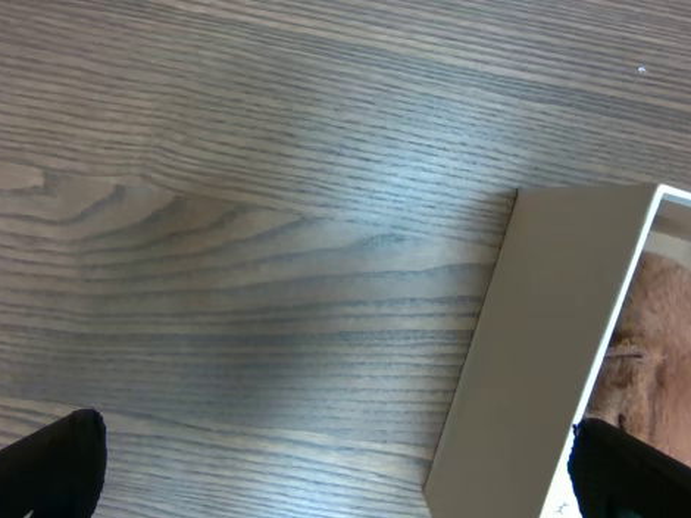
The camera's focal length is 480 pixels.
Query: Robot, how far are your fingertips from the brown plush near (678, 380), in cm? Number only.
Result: 14.2
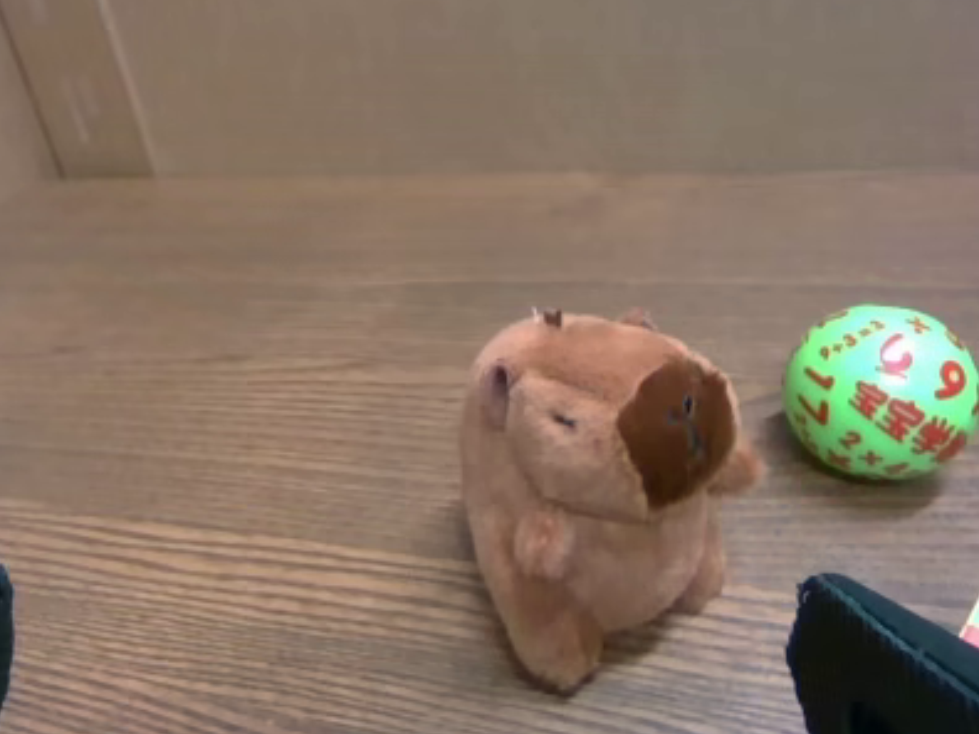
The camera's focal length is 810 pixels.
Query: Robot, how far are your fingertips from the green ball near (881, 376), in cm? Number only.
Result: 24.7
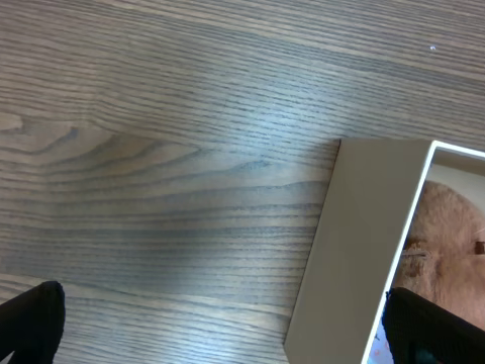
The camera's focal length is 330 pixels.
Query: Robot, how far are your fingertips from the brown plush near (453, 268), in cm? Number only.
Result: 14.0
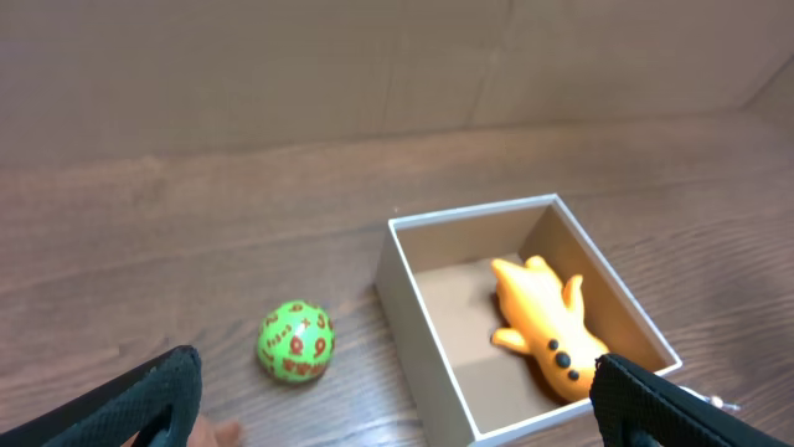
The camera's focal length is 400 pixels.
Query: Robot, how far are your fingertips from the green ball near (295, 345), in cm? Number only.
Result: 24.2
